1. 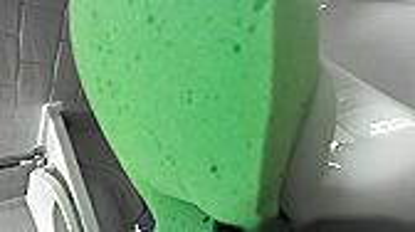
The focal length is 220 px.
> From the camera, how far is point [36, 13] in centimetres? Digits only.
47.8
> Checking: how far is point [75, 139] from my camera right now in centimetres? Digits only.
81.1
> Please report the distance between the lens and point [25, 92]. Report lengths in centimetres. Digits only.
62.1
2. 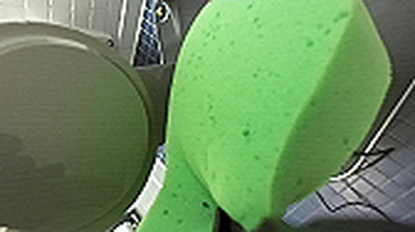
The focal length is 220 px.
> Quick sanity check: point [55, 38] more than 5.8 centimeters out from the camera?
Yes
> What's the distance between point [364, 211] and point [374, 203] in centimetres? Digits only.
3.9
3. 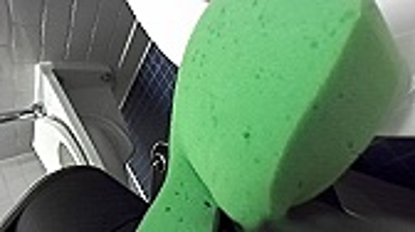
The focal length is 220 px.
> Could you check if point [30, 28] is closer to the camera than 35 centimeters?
No
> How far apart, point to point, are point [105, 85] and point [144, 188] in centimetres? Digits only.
71.6
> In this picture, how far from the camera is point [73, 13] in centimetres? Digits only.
72.1
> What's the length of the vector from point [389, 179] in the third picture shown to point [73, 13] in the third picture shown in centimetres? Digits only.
103.2
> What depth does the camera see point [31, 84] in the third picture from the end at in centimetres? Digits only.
61.1
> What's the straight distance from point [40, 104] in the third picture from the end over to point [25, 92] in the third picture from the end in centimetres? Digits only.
6.7
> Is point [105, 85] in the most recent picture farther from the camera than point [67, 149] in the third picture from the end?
Yes
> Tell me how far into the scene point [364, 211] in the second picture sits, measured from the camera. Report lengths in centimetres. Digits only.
70.8
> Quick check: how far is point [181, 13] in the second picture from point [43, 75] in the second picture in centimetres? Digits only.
56.3
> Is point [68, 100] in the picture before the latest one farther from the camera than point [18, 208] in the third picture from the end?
No
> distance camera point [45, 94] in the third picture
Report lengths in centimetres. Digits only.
83.1
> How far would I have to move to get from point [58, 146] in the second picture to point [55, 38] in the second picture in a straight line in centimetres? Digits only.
5.8
